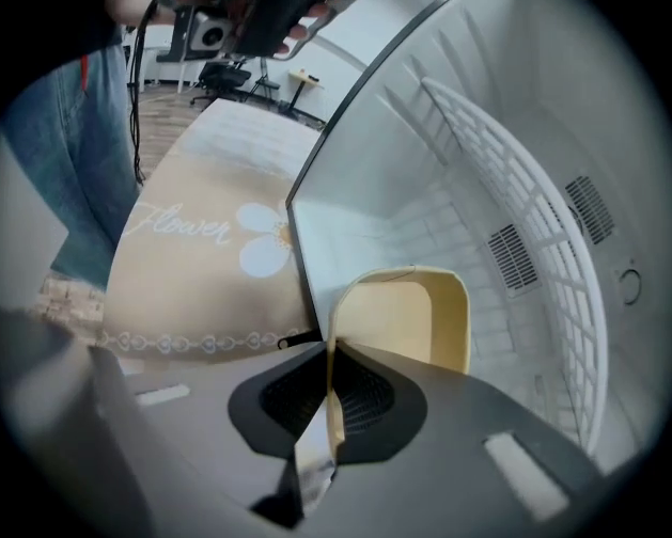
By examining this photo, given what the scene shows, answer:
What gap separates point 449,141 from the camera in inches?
6.43

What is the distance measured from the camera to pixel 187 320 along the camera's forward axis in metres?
0.14

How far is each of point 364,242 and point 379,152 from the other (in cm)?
14.5

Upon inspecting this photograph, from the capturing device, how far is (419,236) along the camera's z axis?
280mm

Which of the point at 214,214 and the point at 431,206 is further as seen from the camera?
the point at 431,206

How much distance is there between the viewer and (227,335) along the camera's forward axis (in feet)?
0.52

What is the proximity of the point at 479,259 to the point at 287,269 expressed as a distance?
29.9cm

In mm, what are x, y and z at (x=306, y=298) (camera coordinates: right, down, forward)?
(-44, 43, 232)

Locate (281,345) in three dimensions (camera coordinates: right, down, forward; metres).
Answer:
(-0.062, 0.088, 0.170)

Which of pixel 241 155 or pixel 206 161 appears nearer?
pixel 206 161

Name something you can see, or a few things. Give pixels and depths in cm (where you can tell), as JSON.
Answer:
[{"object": "white wire shelf", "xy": [516, 190]}, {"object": "container", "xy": [404, 318], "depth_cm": 14.1}]

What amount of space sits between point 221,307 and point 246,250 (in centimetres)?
8.6

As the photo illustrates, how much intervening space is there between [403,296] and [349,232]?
15.5 cm

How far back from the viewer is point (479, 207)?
0.20 m

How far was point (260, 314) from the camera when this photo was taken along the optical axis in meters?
0.19

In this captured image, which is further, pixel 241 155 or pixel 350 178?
pixel 241 155

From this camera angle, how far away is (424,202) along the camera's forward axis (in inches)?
10.46

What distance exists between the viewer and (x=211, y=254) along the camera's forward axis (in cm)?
18.2
